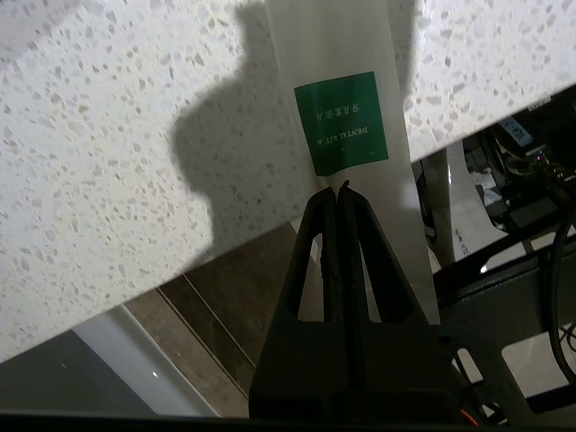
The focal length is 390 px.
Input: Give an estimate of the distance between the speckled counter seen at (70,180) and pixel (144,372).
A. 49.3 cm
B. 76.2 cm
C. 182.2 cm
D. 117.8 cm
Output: A
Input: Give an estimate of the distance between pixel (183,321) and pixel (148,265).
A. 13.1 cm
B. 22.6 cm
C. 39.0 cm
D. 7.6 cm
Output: C
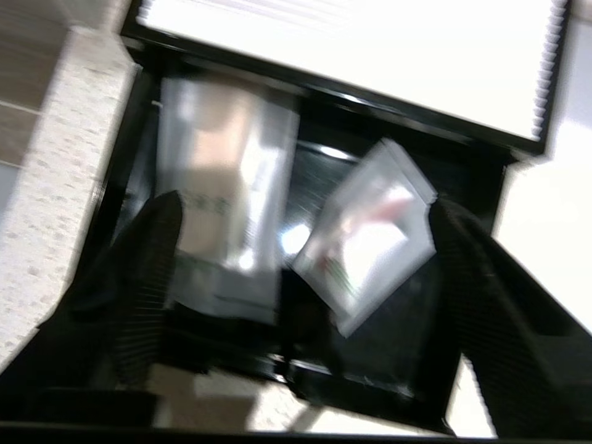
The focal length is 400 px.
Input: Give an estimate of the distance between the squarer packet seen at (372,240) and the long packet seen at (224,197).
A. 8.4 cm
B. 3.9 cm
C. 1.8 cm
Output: A
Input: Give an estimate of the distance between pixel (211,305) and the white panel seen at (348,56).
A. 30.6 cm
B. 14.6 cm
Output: B
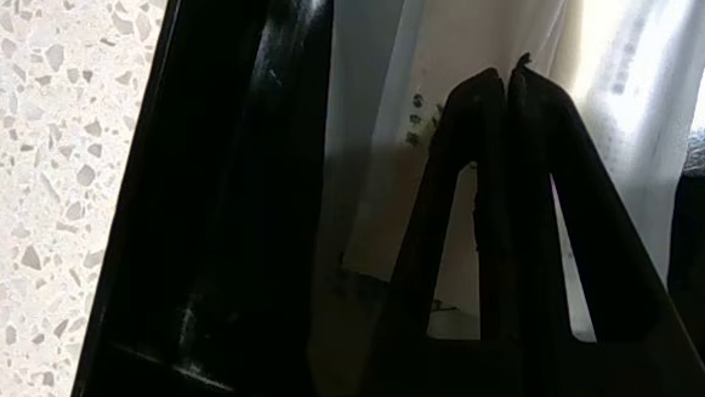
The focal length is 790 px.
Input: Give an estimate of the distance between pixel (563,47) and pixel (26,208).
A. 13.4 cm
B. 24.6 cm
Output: A
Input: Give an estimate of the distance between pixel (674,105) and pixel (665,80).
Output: 0.5 cm.
